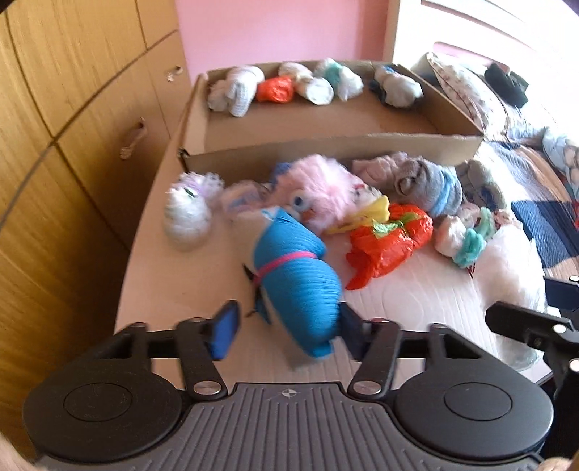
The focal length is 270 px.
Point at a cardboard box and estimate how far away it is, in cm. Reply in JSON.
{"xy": [358, 128], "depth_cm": 30.1}
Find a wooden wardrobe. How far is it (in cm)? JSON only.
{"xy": [95, 89], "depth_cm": 25.2}
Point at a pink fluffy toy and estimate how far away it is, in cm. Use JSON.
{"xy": [316, 188], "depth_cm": 18.2}
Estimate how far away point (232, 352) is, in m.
0.163
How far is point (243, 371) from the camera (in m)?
0.156
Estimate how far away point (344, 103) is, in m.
0.336
